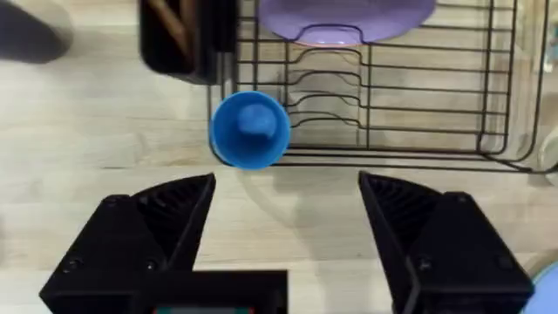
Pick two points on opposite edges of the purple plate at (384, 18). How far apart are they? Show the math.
Real span: about 17.2 cm
Edges: (262, 22), (421, 22)
Span in the image = 421 - 262 = 159 px
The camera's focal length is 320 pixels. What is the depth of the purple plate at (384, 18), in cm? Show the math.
Distance from the camera = focal length * real span / span in the image = 320 * 17.2 / 159 = 34.6 cm
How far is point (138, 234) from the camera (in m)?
0.146
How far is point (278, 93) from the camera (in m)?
0.424
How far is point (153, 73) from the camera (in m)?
0.414
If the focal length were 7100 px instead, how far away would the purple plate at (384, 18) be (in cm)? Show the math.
Distance from the camera = focal length * real span / span in the image = 7100 * 17.2 / 159 = 768.1 cm
